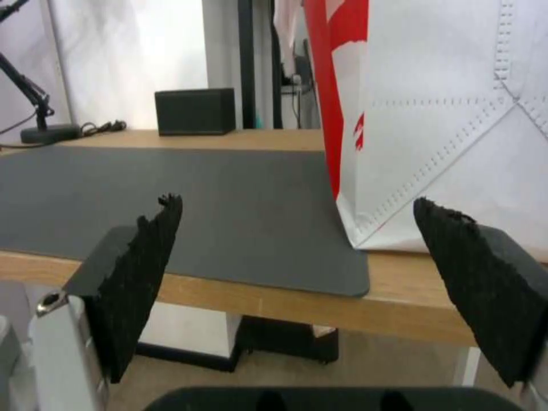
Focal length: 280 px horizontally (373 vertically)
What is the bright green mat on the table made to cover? The mat is dark grey, not green
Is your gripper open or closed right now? It's open
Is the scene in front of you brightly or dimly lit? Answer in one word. Brightly
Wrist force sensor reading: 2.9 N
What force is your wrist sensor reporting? 2.9 N
Would you say the bag located at x=445, y=115 or pixel x=261, y=251 is farther from the camera? Format: JSON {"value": "pixel x=261, y=251"}
